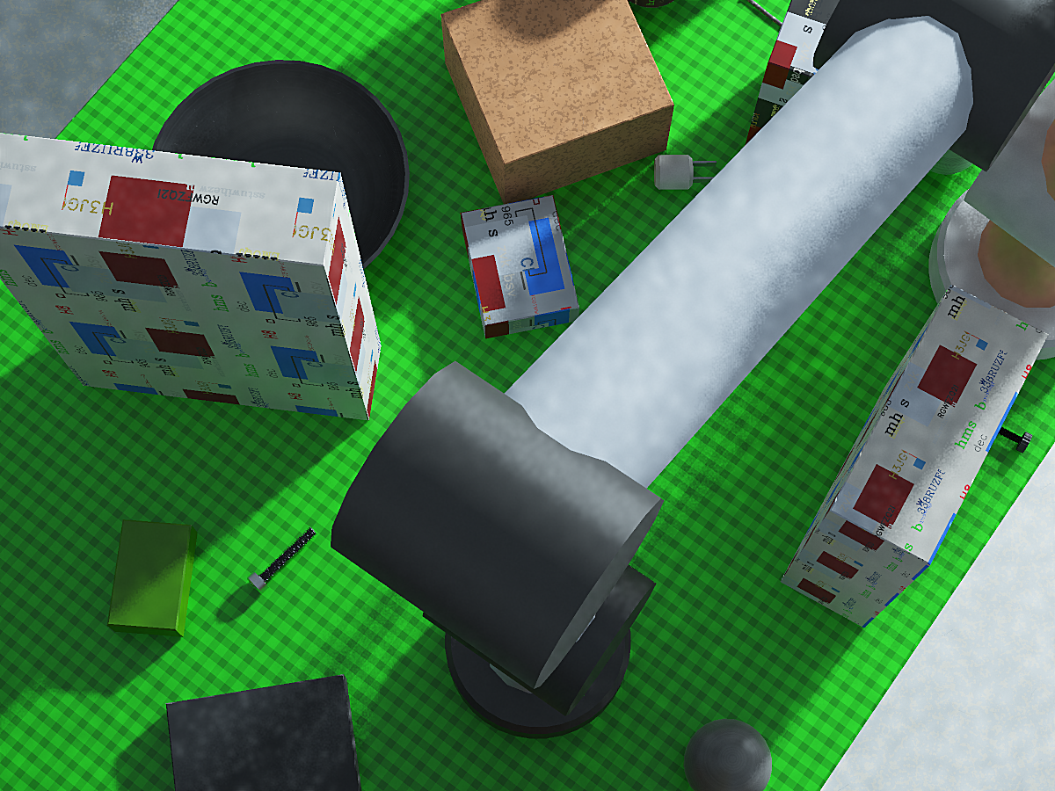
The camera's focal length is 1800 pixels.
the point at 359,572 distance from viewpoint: 1226 millimeters
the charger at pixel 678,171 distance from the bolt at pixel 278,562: 396 millimeters
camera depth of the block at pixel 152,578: 1199 millimeters
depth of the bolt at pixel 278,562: 1217 millimeters
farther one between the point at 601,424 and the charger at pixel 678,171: the charger at pixel 678,171
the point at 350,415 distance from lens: 1250 millimeters
